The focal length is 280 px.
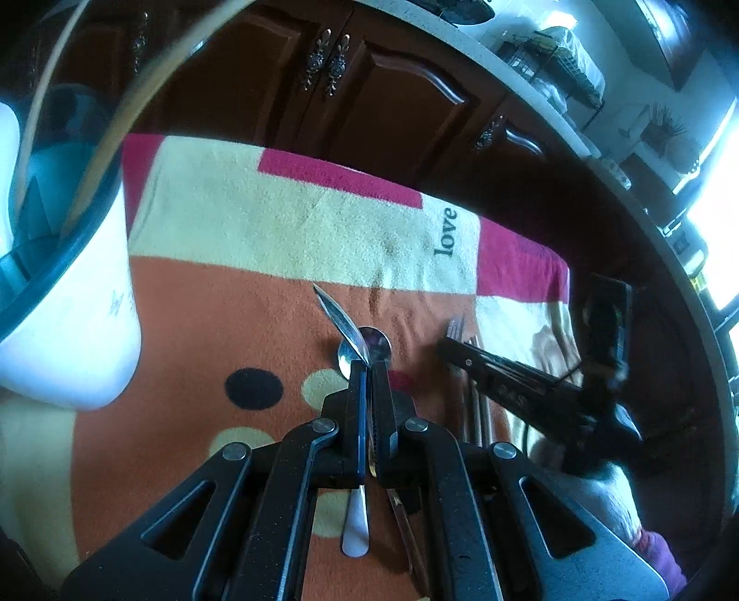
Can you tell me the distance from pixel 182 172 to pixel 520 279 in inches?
15.75

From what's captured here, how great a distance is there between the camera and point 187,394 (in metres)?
0.141

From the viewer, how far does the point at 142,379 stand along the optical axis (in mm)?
130

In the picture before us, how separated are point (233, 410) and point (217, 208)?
150mm

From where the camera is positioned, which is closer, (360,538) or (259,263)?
(360,538)

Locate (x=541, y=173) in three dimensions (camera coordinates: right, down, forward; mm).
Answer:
(540, -397, 686)

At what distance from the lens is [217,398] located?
14.8cm

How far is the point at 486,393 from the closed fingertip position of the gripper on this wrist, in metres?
0.081

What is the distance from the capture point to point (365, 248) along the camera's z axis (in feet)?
0.823

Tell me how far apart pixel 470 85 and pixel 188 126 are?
63.7cm

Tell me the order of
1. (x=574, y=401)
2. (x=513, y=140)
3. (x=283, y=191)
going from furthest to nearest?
(x=513, y=140), (x=283, y=191), (x=574, y=401)

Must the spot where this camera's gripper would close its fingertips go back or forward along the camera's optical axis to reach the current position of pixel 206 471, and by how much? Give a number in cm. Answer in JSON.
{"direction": "back", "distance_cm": 7.6}

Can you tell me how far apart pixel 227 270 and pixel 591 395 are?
0.257 m

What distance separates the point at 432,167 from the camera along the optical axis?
0.663 meters

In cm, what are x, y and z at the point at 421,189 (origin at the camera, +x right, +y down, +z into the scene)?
(15.4, -30.8, 72.4)

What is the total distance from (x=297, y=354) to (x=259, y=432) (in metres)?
0.060

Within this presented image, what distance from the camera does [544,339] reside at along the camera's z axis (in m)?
0.339

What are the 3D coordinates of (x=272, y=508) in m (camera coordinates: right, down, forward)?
(-0.020, 0.044, 0.047)

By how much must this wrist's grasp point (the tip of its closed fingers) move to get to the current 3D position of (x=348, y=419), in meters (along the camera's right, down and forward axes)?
(-0.005, 0.002, -0.046)

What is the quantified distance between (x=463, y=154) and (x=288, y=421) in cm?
72.5

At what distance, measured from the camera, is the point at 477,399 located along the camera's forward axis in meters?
0.223

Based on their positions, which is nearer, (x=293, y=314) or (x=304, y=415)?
(x=304, y=415)

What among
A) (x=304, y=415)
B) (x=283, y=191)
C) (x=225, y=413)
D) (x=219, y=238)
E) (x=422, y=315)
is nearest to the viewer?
(x=225, y=413)

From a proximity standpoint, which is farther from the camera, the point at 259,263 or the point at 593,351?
the point at 259,263

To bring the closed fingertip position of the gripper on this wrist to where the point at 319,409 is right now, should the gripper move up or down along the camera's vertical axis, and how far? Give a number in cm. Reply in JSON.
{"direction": "down", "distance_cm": 3.4}

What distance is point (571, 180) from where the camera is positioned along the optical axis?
0.670 metres

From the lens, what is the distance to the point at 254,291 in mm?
198
